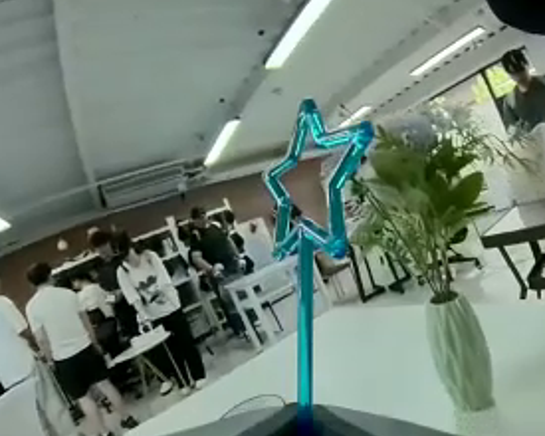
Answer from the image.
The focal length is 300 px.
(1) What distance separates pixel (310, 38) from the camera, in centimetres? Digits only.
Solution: 337.3
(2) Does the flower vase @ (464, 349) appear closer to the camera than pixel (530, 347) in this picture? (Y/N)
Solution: Y.
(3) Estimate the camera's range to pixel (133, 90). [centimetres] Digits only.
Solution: 301.4
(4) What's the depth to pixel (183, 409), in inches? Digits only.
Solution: 21.7
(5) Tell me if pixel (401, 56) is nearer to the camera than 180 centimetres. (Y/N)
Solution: N.
